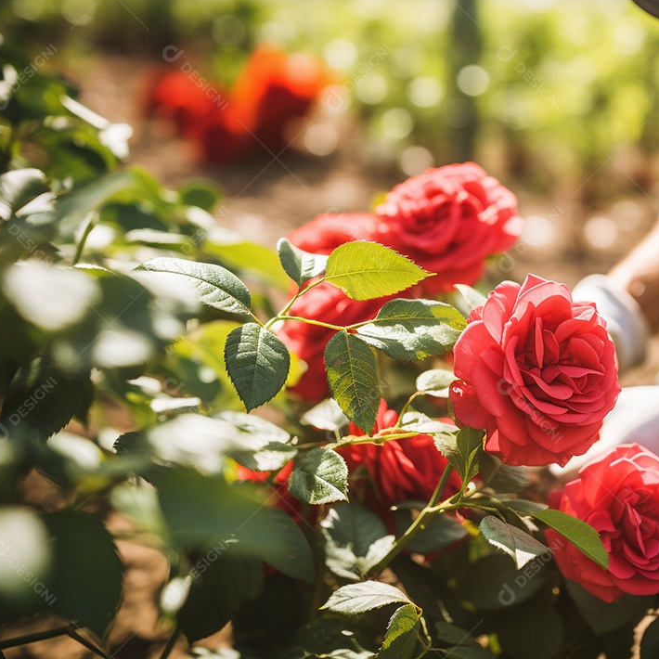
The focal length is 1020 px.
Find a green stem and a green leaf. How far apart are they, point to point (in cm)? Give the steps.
Green stem: at (420, 521), depth: about 54.8 cm
Green leaf: at (231, 520), depth: about 39.8 cm
Difference across the image: about 7.7 cm
Depth difference = 54.8 - 39.8 = 15.0 cm
Straight-line distance = sqrt(difference across the image^2 + depth difference^2) = sqrt(7.7^2 + 15.0^2) = 16.9 cm
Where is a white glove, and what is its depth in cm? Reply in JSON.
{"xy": [655, 427], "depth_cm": 70.1}
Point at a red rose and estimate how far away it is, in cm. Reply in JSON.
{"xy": [535, 372], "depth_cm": 50.3}
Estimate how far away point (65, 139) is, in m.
0.724
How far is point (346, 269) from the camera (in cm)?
54.8
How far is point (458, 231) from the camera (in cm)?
64.6
